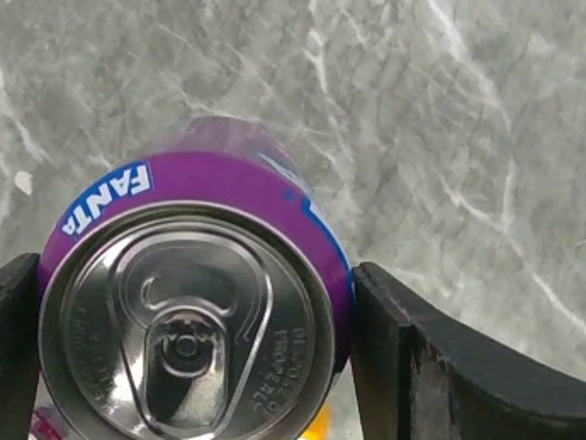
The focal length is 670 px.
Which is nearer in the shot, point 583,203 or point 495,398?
point 495,398

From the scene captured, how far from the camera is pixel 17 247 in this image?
0.940 feet

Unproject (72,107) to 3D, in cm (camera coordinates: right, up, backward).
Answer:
(-9.7, 4.9, -28.4)

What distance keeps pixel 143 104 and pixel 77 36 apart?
1.68 inches

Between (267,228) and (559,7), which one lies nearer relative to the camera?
(267,228)

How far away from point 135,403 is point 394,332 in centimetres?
5.1

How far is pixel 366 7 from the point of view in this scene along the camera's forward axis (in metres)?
0.280

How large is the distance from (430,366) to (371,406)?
0.118 ft

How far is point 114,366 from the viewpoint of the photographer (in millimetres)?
123

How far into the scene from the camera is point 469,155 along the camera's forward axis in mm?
282

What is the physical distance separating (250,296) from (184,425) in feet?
0.089

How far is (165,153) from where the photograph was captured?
4.98 inches

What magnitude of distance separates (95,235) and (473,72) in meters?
0.206

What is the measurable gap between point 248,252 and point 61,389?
0.045 meters

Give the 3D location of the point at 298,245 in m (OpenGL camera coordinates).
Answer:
(0.001, -0.005, -0.122)

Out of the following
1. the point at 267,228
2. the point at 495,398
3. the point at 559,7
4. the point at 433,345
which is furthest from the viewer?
the point at 559,7

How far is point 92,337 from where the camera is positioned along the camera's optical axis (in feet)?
0.400

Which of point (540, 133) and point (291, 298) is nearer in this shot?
point (291, 298)

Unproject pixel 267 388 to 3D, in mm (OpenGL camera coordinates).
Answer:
(-5, -31, -126)

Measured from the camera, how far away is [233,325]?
0.403 ft

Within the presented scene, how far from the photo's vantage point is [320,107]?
282 mm

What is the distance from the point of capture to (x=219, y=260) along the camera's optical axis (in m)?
0.121

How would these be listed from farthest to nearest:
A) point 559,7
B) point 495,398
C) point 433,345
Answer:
point 559,7 → point 433,345 → point 495,398
